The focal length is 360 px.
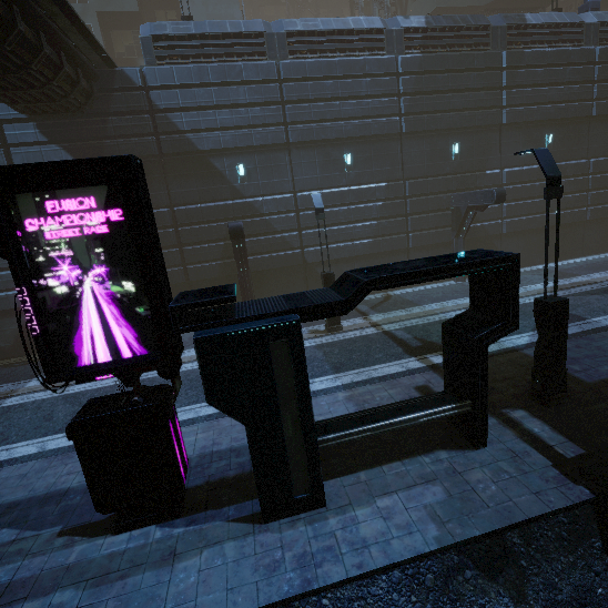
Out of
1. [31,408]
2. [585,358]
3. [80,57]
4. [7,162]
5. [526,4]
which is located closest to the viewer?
[585,358]

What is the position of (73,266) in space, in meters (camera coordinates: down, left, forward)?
(-0.56, 3.43, 5.43)

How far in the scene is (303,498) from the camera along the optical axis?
6098 mm

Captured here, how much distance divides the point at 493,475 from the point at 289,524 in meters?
3.70

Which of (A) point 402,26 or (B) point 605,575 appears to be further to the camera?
(A) point 402,26

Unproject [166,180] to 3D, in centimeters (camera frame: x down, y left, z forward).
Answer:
(-591, 649, 1704)

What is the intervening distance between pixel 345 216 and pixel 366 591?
16093 millimetres

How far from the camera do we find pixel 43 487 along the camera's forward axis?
7.85 m

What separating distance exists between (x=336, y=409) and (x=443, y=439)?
2.68 m

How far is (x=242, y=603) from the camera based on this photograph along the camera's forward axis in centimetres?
490

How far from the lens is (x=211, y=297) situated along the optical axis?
547 cm

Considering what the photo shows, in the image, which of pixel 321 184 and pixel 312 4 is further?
pixel 312 4

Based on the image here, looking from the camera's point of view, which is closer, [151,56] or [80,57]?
[80,57]

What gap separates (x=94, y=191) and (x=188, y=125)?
13.0 metres

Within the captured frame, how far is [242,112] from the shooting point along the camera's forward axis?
54.3 ft

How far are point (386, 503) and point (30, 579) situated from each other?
5.71m

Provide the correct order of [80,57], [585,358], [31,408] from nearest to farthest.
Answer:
[585,358] → [31,408] → [80,57]

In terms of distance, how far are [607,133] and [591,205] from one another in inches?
166

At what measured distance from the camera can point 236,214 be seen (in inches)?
691

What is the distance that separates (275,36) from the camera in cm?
1645

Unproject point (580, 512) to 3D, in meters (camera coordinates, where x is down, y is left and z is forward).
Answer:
(3.29, -4.40, 5.54)

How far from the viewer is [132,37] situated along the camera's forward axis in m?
28.2

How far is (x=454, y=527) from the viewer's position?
545 centimetres
